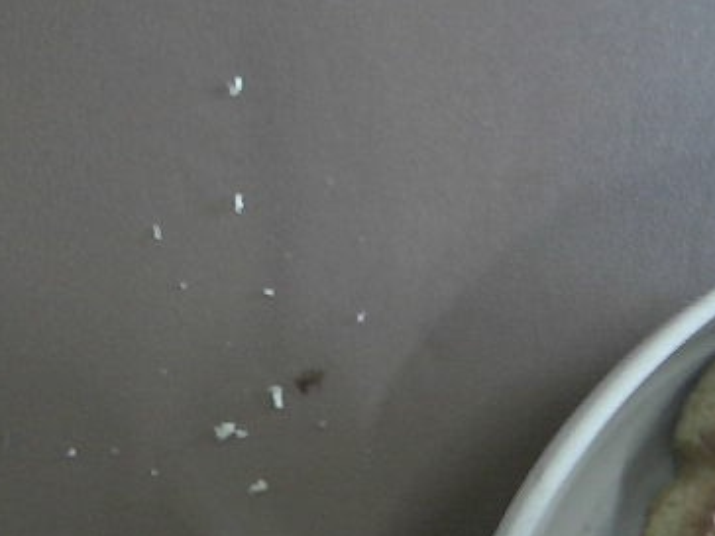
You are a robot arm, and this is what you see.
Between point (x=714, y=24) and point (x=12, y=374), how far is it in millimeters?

around 142 millimeters

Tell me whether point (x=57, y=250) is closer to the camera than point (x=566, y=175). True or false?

true

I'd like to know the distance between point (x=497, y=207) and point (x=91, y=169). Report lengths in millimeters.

around 70 millimeters

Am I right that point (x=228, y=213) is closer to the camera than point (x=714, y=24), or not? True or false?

true

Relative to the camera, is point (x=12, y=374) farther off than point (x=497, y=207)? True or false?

false

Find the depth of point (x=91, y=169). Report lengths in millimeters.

around 145 millimeters

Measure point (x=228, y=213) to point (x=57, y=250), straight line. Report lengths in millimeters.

around 28 millimeters

